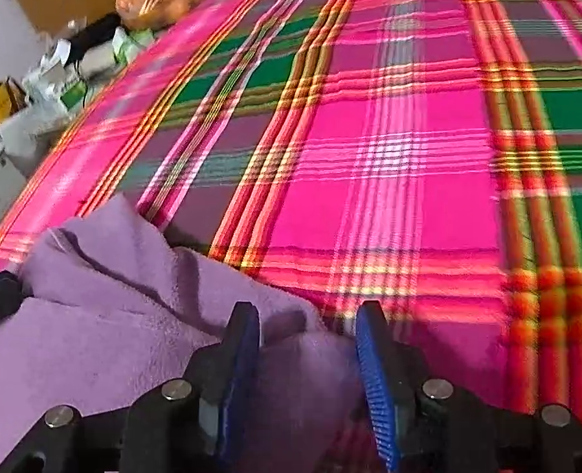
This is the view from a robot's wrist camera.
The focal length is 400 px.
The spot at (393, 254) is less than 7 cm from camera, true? No
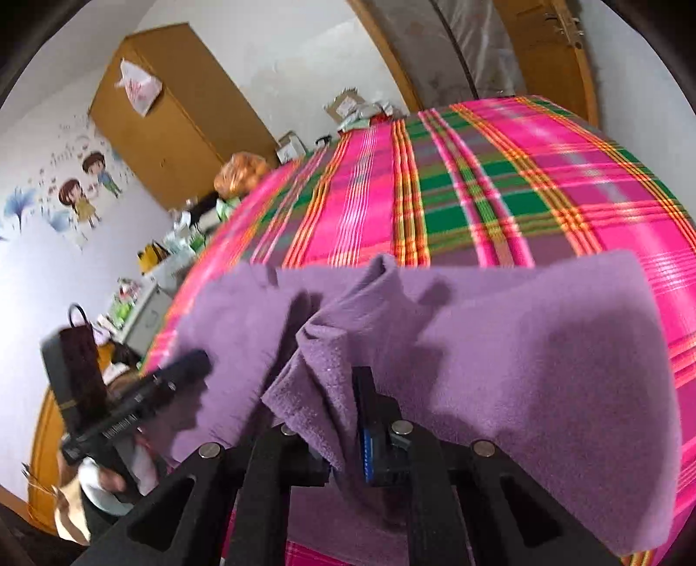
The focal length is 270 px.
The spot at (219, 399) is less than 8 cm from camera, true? No
